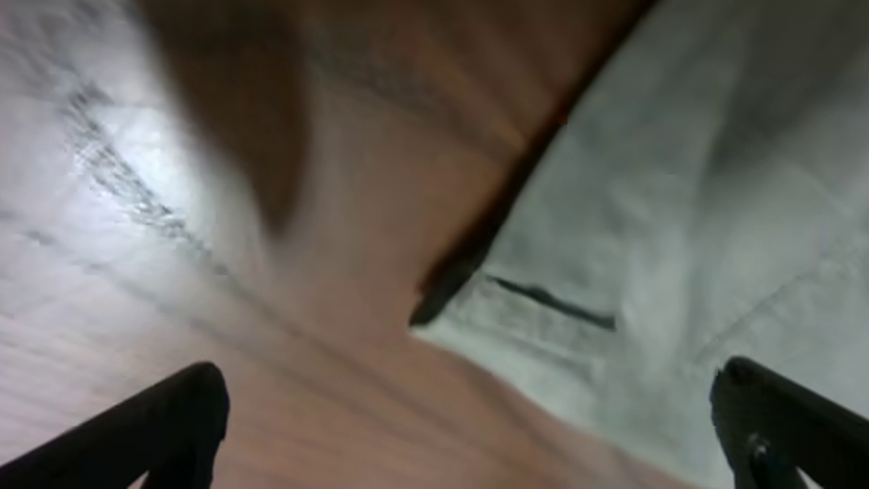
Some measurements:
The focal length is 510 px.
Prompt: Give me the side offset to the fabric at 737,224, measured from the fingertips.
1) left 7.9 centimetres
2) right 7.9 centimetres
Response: 2)

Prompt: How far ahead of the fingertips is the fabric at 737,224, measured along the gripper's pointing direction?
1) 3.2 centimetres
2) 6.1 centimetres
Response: 2)

